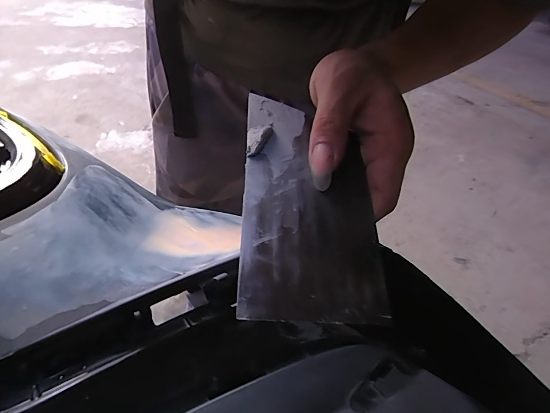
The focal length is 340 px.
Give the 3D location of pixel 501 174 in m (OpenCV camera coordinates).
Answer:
(0.895, -0.126, 1.343)

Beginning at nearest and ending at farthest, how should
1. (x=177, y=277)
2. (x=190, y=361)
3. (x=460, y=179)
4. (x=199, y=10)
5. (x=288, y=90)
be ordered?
(x=190, y=361), (x=177, y=277), (x=199, y=10), (x=288, y=90), (x=460, y=179)

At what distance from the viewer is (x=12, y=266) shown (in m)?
0.150

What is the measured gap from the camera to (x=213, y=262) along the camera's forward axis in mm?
206

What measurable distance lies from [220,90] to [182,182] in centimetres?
14.8

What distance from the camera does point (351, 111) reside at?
0.670ft

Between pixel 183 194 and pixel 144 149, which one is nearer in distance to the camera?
pixel 183 194

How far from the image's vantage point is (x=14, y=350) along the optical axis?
0.418 ft

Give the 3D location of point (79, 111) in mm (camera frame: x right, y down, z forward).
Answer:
(-1106, -541, 1927)

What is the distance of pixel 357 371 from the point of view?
196 mm

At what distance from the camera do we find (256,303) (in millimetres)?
158

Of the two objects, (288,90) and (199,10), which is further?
(288,90)

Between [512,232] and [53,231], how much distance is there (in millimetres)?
1232

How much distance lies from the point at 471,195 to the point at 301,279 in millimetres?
1319

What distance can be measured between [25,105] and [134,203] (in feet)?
7.429

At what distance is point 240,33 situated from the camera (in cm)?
35.5

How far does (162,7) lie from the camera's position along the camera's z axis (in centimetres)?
37.8

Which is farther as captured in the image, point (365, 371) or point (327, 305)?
point (365, 371)

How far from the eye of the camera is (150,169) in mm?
1559

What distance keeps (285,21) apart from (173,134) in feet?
0.685

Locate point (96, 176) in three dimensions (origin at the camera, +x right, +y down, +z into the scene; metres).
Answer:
(-0.120, -0.020, 0.229)

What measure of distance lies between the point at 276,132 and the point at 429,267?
40.75 inches

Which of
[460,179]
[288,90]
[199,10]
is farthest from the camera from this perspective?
[460,179]
